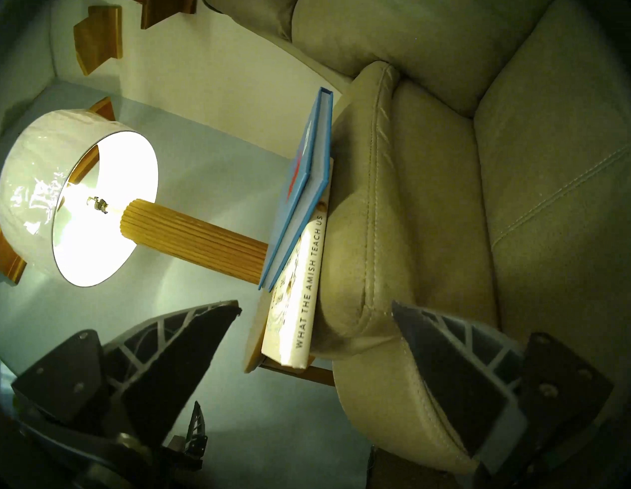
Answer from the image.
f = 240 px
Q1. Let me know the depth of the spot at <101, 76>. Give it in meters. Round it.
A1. 1.07 m

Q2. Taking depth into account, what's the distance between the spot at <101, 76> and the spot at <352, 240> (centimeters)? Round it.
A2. 185 cm

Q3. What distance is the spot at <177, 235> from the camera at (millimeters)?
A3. 596 mm

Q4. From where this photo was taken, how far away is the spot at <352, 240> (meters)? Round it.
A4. 0.17 m

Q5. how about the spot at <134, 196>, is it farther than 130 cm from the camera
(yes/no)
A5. no

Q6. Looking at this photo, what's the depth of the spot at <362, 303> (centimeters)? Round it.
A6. 15 cm

